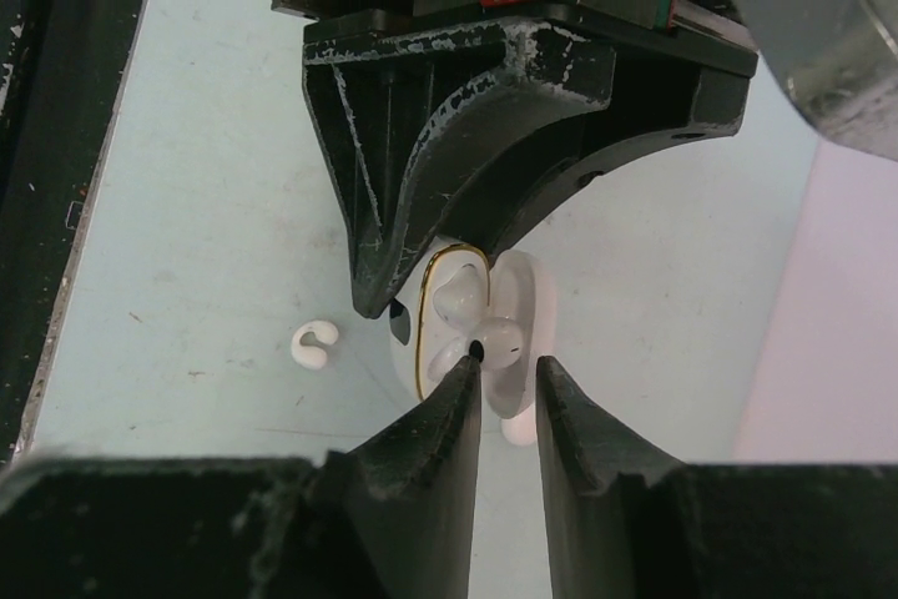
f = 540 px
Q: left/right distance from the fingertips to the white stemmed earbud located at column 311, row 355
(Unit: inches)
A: My estimate is 4.3 inches left.
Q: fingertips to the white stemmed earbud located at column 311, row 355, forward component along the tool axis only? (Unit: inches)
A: Approx. 3.3 inches.
